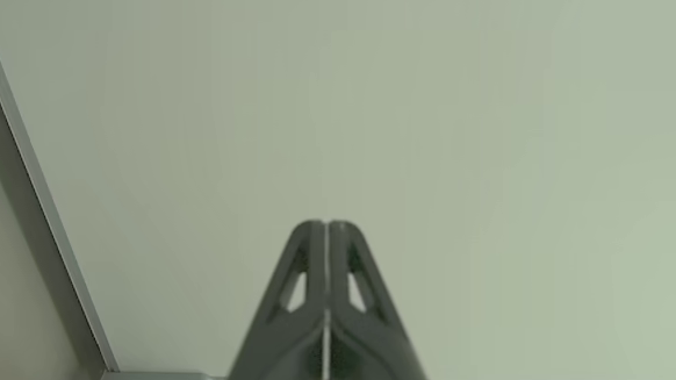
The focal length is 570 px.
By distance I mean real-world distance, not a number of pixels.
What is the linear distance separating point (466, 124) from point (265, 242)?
0.969ft

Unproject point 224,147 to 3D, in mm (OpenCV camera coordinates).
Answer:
(-133, -52, 670)

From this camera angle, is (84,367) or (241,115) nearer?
(241,115)

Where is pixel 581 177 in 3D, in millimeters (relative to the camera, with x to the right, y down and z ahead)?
(274, -15, 649)

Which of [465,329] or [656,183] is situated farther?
[465,329]

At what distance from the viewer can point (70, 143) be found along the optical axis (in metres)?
0.68

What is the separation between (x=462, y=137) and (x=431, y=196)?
84 millimetres

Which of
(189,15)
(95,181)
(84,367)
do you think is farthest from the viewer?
(84,367)

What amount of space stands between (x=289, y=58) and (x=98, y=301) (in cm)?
47.5

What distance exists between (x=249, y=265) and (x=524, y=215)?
14.09 inches

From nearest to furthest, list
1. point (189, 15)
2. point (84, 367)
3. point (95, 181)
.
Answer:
point (189, 15) < point (95, 181) < point (84, 367)

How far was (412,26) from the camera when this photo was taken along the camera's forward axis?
0.58 meters

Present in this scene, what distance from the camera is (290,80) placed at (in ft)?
2.04

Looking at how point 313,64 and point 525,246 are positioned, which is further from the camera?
point 525,246

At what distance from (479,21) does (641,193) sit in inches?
10.87

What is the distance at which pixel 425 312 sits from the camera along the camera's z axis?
0.78 m

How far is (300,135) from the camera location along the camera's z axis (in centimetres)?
65.8

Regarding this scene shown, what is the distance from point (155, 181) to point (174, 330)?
0.857 feet

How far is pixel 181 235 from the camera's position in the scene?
74.3 centimetres

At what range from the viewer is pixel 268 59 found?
0.61 metres

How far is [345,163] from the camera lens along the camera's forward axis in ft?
2.20

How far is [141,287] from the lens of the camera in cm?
79.6

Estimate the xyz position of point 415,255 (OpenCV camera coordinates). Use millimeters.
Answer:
(101, 83, 732)
